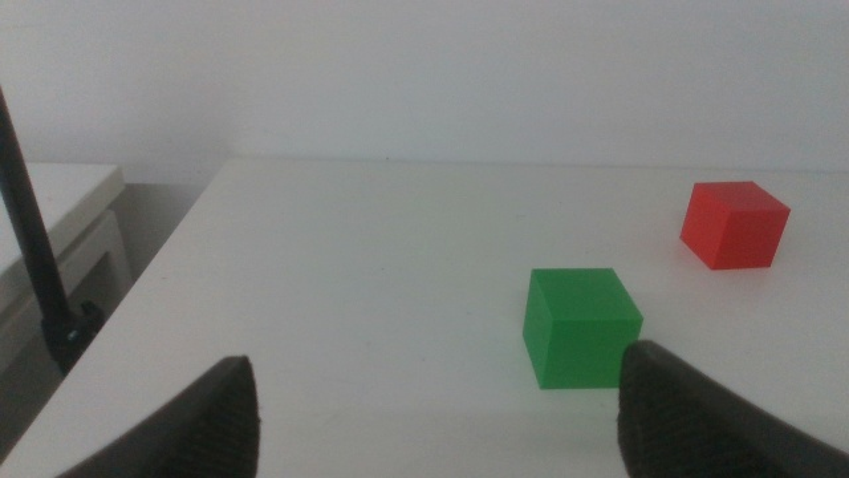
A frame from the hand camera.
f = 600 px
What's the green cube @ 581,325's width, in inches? Probably around 2.9 in.
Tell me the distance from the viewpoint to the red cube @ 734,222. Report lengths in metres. Estimated at 0.460 m.
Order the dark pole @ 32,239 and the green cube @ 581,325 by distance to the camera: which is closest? Pretty sure it's the green cube.
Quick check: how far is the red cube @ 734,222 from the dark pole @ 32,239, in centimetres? Around 50.9 cm, point to point.
